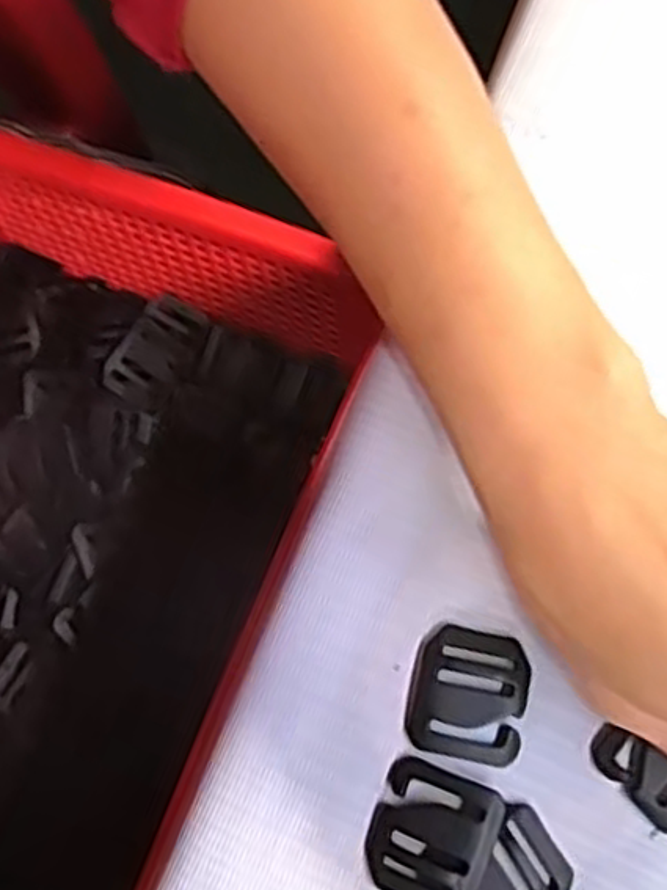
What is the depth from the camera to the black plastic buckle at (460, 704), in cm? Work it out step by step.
Edges: (481, 630), (455, 761)
Real size across the line of sight ≈ 3.8 cm
Size in pixels = √((481 − 455)² + (761 − 630)²) = 134 px
Focal length ≈ 1000 px
Depth = focal length × real size ÷ size in pixels = 1000 × 3.8 ÷ 134 = 28.4 cm
